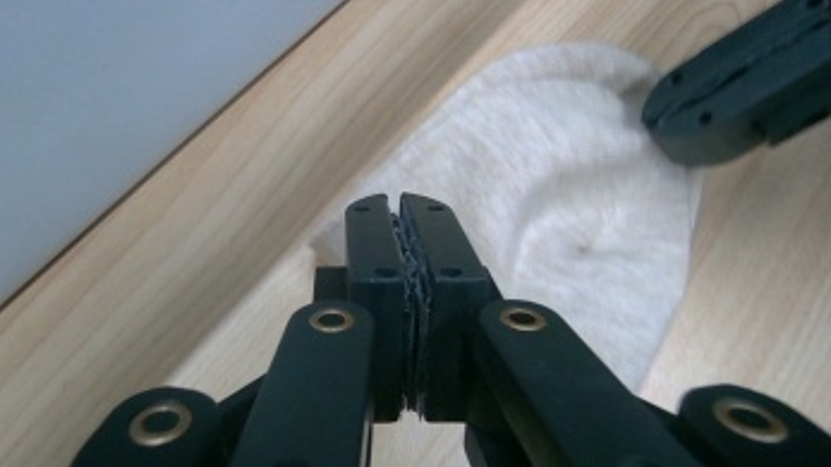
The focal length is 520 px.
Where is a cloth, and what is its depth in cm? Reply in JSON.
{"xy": [530, 152], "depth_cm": 12.2}
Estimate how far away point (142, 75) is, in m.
0.113
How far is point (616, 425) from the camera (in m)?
0.052
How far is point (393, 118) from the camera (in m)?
0.162
